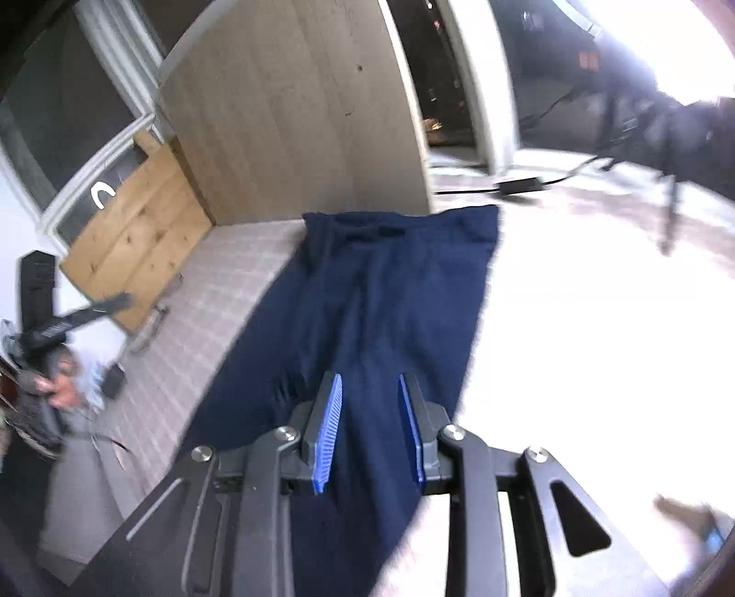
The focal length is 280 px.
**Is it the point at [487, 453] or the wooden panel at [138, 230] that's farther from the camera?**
Farther: the wooden panel at [138, 230]

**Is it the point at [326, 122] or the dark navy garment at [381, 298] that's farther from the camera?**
Farther: the point at [326, 122]

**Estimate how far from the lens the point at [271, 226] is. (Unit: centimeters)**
The depth is 55.8cm.

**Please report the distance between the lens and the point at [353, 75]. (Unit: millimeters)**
303mm or so.

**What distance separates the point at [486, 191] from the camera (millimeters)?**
It's about 382mm away.

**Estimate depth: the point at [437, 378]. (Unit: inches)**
About 8.8in.

